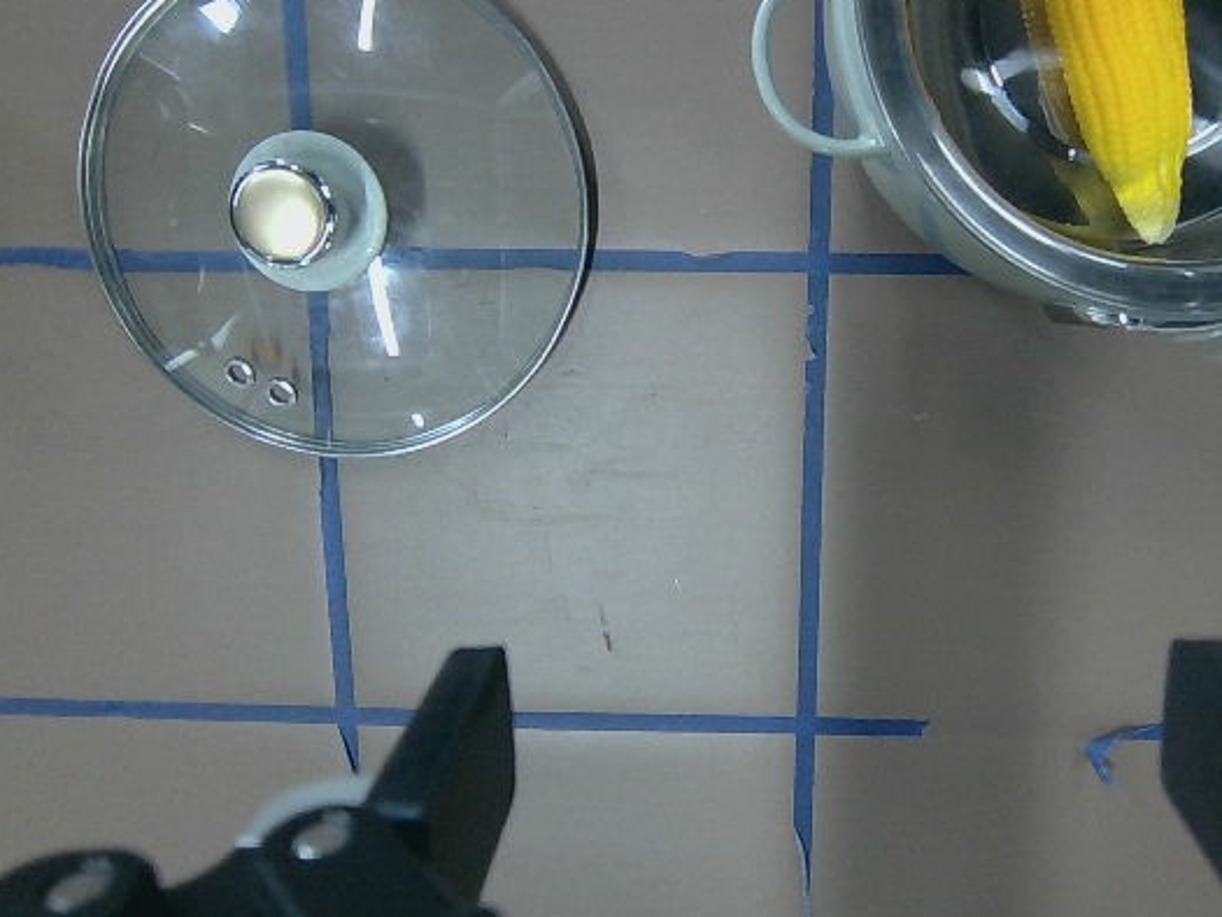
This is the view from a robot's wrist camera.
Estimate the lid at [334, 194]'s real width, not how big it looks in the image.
Somewhere near 0.239 metres.

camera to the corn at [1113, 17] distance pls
Maybe 0.398 metres.

